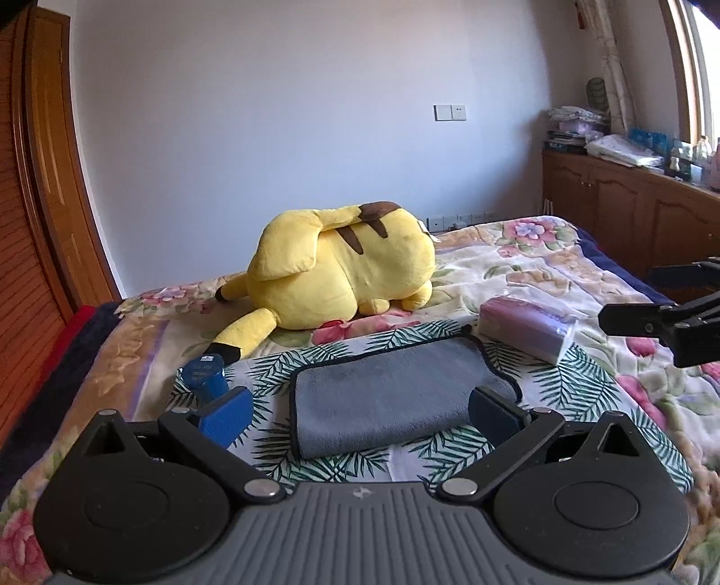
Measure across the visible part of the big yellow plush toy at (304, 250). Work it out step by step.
Physical size ≈ 22.1 cm
Edges: (293, 211), (326, 322)
Size in pixels = √((326 - 293)² + (322 - 211)²) = 116 px
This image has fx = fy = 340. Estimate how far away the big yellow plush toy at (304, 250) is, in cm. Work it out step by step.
Distance from the camera = focal length · physical size / size in pixels = 340 · 22.1 / 116 = 64.8 cm
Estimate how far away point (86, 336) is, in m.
0.580
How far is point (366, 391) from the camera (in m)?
0.447
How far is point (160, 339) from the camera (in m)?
0.625
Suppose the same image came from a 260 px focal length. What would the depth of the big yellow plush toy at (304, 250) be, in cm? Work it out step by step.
Distance from the camera = focal length · physical size / size in pixels = 260 · 22.1 / 116 = 49.5 cm
